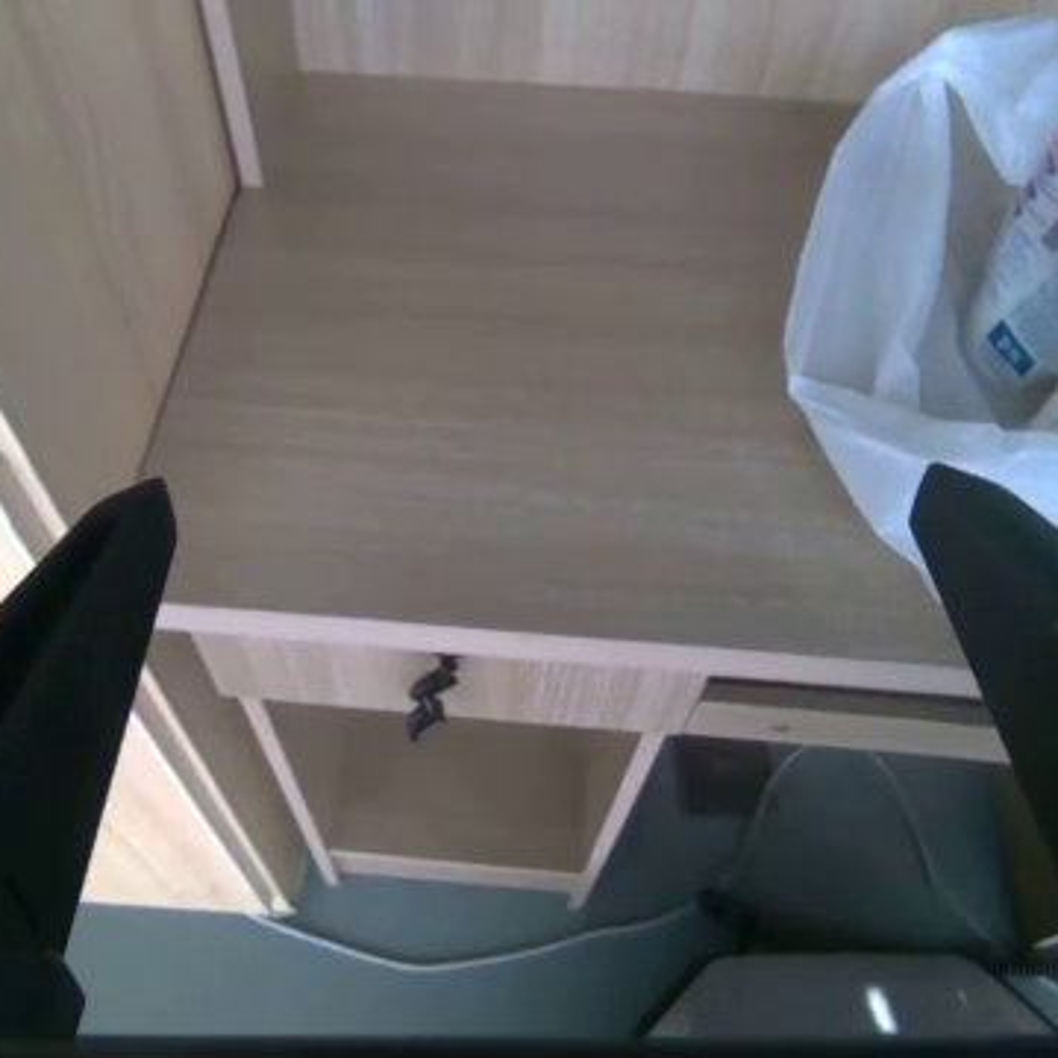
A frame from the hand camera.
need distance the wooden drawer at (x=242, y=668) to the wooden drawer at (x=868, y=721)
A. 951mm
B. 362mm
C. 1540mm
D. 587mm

B

